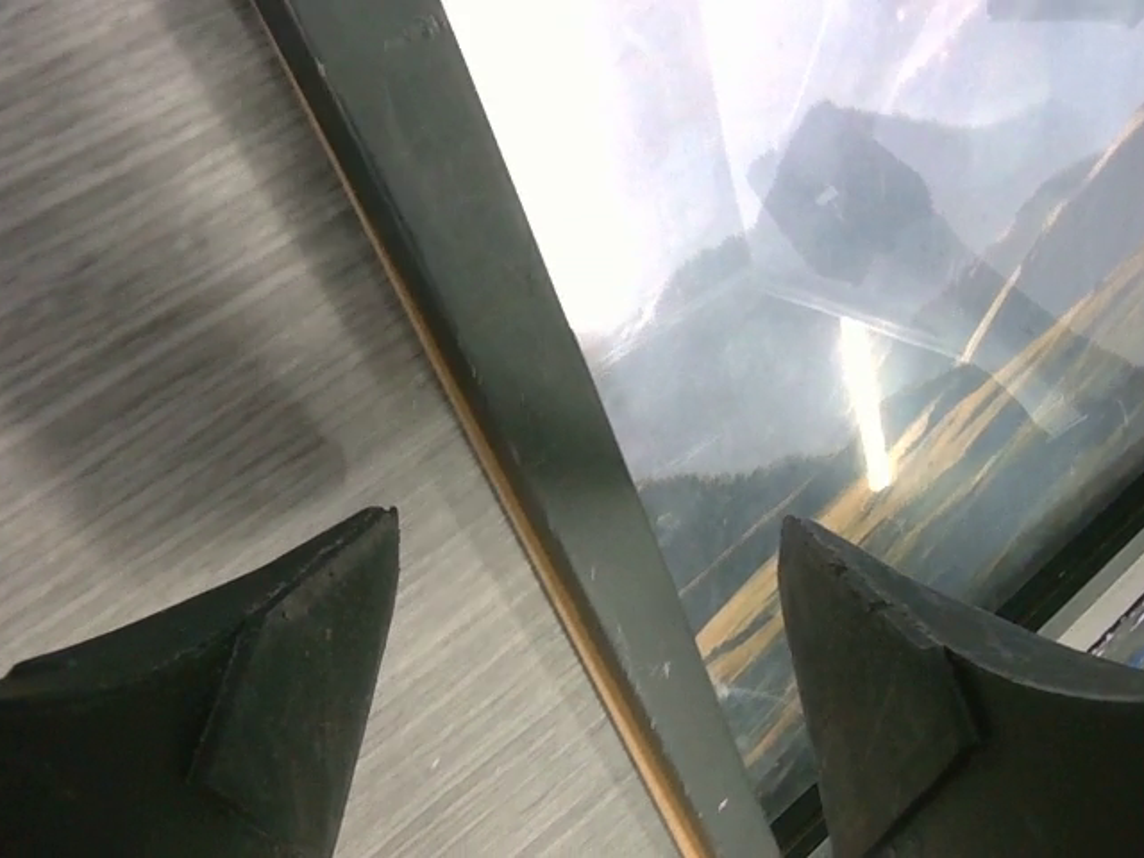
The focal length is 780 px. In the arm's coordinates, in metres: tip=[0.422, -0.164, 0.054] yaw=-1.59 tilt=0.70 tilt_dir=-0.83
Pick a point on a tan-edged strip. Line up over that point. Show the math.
Tan-edged strip: at (639, 740)
Going straight down, the gripper lands at: (556, 501)
Offset right in the picture ≈ 0.029 m
Offset up in the picture ≈ -0.086 m
Picture right, in the arm's axes = (cos(yaw), sin(yaw)) = (cos(-1.59), sin(-1.59)) = (-0.019, -1.000)
Picture up, in the arm's axes = (-sin(yaw), cos(yaw)) = (1.000, -0.019)
Move = offset right * picture right + offset up * picture up = 0.029 * (-0.019, -1.000) + (-0.086) * (1.000, -0.019) = (-0.087, -0.027) m
Goal = tip + move = (0.422, -0.164) + (-0.087, -0.027) = (0.335, -0.191) m
Length of the move = sqrt((-0.087)^2 + (-0.027)^2) = 0.091 m
Lined up before moving (within 0.02 m)? 0.091 >= 0.02, so no
